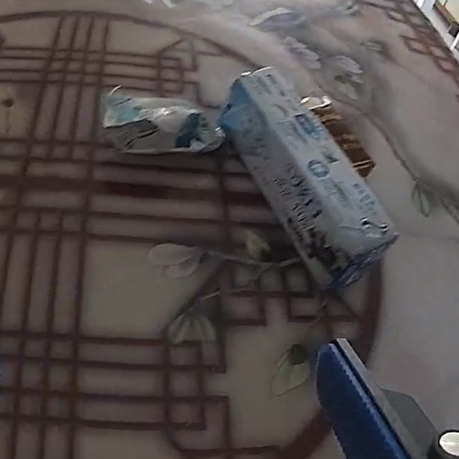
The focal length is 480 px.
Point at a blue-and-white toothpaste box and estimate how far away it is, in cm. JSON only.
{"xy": [329, 211], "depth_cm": 25.6}
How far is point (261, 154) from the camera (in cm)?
30.5
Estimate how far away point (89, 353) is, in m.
0.241
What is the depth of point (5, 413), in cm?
21.6
